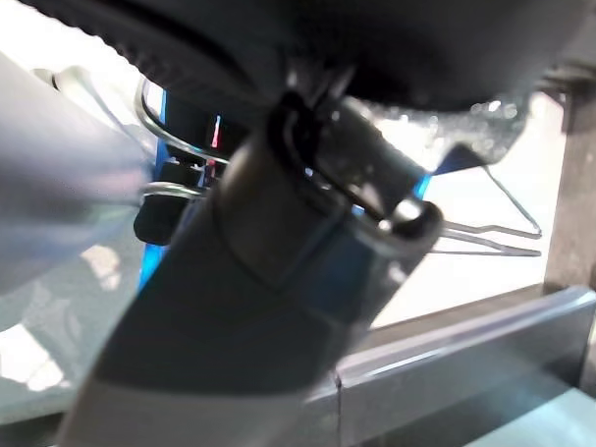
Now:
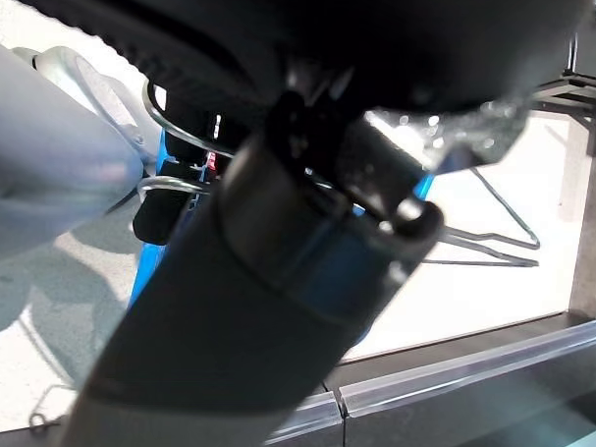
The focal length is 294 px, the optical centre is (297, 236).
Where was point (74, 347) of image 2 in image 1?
[79, 338]
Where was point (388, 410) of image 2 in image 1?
[378, 379]
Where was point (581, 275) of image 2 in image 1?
[556, 248]
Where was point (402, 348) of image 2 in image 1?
[390, 323]
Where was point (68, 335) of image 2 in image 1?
[72, 327]
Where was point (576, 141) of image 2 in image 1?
[552, 120]
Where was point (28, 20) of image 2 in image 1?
[10, 17]
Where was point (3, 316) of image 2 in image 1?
[10, 311]
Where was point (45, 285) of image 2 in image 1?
[46, 280]
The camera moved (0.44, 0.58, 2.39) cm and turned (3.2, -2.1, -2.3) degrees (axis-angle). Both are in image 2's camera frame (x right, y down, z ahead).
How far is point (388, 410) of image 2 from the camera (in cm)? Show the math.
Match in image 1: (378, 379)
Lens distortion: small
With the camera's turn undone = (378, 379) rotated by (-3.2, 2.1, 2.3) degrees = (386, 405)
Disparity in y = 405 - 410 = -5 px, too small to triangulate
Estimated depth: about 50.9 cm
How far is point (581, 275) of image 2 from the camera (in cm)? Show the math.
Match in image 1: (556, 248)
Lens distortion: small
With the camera's turn undone = (556, 248) rotated by (-3.2, 2.1, 2.3) degrees = (576, 276)
Disparity in x = 576 - 581 = -5 px, too small to triangulate
Estimated depth: about 81.5 cm
